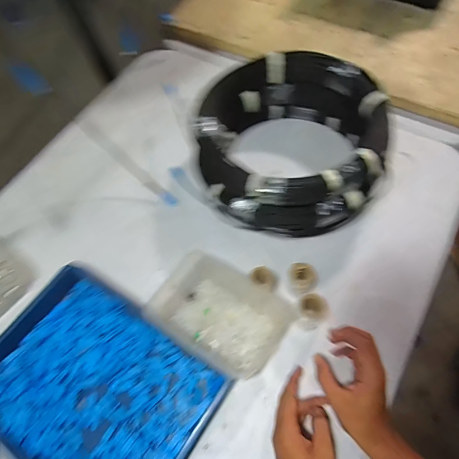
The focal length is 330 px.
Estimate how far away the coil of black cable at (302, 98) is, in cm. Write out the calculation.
Edge pixels: (194, 138), (389, 138)
Physical size ~ 32.2 cm
Size in the image = 389 - 194 = 195 px
Depth = focal length * physical size / size in the image = 330 * 32.2 / 195 = 54.5 cm
